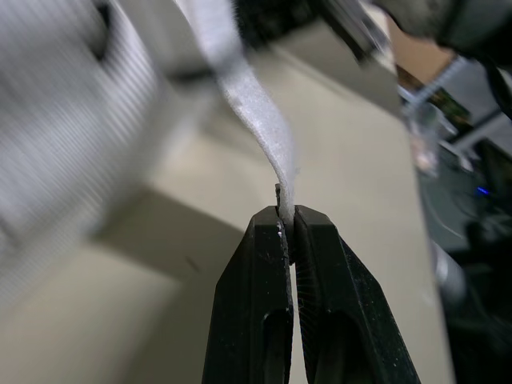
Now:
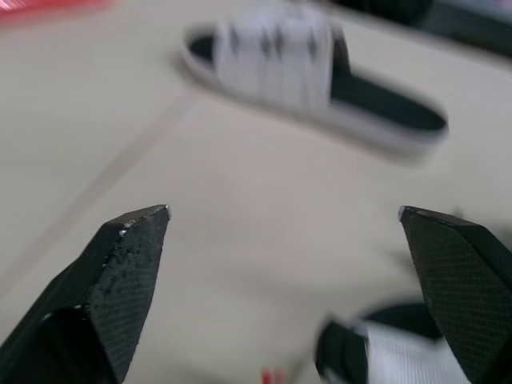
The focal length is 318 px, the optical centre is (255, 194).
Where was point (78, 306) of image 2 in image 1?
on the gripper
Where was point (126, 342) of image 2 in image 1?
on the gripper
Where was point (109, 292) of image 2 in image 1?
on the gripper
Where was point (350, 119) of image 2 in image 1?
out of view
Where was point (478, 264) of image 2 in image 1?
on the gripper
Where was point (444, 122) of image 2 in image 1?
out of view
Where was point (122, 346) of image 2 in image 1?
on the gripper
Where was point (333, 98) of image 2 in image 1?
out of view
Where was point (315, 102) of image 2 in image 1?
out of view
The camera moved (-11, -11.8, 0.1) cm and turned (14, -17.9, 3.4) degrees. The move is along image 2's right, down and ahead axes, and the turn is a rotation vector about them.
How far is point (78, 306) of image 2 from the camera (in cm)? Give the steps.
In image 1: it moves with the camera, so can't triangulate
Depth by eye ~ 5.6 cm
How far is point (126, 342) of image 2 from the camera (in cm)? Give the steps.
In image 1: it moves with the camera, so can't triangulate
Depth by eye ~ 7.0 cm
